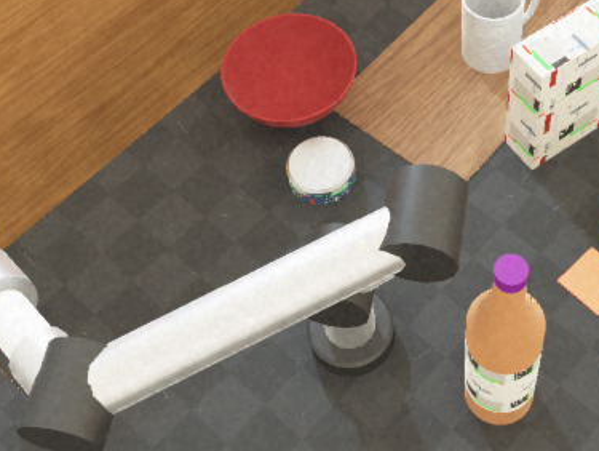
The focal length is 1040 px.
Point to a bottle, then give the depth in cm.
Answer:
(503, 346), 96.6 cm

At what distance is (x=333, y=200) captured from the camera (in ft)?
4.23

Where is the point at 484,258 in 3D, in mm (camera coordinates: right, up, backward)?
(222, -40, -1236)

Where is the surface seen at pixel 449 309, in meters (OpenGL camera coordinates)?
(0.175, -0.098, -1.210)

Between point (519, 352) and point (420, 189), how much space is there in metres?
0.19

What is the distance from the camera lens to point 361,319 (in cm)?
105.5

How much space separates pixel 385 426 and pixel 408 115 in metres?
0.41

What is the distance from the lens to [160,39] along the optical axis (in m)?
1.70

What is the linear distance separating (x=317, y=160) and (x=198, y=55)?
0.59m

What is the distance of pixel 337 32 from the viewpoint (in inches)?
53.39

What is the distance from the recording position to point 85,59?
5.268ft

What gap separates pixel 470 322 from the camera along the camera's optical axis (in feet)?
3.25

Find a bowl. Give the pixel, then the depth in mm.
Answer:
(289, 69), 1401 mm

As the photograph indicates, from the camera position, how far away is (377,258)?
0.92m

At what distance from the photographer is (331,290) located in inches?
36.26
